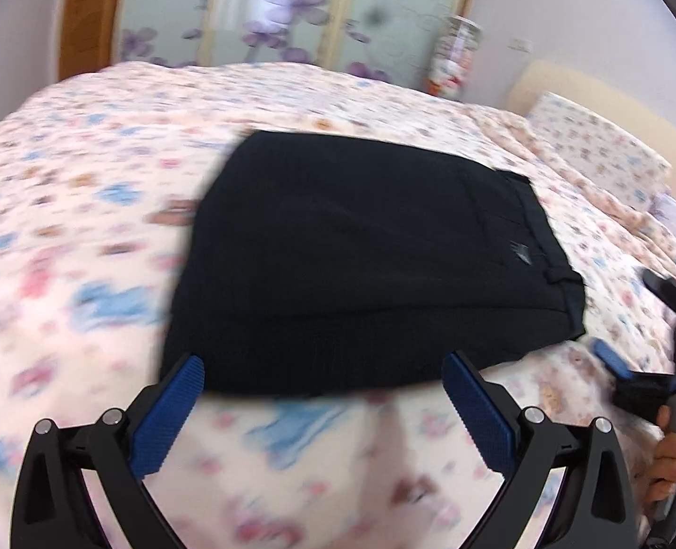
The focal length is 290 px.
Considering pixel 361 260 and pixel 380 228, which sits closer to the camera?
pixel 361 260

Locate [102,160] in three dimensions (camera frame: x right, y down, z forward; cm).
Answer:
(-25.9, -12.8, 22.3)

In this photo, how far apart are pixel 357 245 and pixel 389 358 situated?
0.198ft

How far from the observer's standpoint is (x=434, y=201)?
20.9cm

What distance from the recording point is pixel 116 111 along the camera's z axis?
0.331m

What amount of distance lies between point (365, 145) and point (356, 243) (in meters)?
0.124

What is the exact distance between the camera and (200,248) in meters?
0.135

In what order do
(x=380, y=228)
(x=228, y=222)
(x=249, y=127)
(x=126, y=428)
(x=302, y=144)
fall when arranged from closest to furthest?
(x=126, y=428) → (x=228, y=222) → (x=380, y=228) → (x=302, y=144) → (x=249, y=127)

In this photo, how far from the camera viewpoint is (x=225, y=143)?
0.966 ft

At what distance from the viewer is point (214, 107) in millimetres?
393

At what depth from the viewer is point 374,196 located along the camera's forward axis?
0.192 meters

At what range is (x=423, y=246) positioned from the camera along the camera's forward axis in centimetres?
16.8

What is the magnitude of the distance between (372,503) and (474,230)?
0.192m

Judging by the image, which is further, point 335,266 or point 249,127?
point 249,127

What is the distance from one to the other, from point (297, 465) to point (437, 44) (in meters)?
2.433

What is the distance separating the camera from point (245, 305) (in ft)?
0.397

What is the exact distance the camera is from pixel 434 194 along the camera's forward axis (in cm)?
21.6

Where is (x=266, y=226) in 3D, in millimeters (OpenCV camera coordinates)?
(-37, -25, 146)

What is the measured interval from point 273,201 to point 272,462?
13.4 centimetres

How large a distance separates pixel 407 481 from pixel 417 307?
83 mm

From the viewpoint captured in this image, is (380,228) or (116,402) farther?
(380,228)

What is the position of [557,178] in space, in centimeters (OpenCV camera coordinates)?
(64.6, -27.9, 63.1)

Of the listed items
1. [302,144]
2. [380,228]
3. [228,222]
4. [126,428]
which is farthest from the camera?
[302,144]
